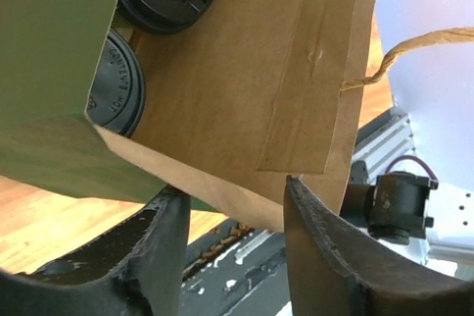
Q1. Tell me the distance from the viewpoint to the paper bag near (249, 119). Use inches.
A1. about 9.1 inches

